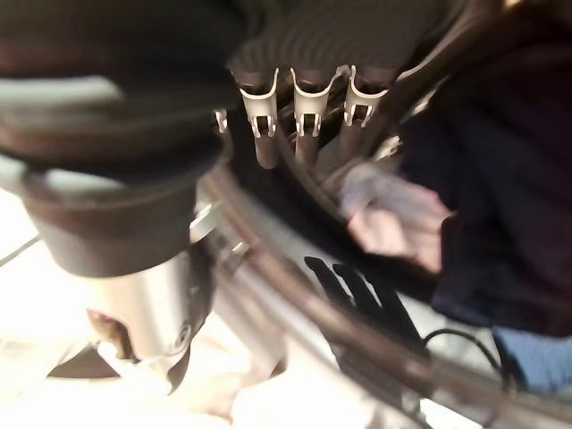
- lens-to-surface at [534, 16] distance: 6.3in.
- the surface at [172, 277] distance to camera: 3.8in.
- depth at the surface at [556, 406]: 6.4in.
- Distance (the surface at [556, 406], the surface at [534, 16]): 9.0in.
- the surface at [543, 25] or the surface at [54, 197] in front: The surface at [54, 197].
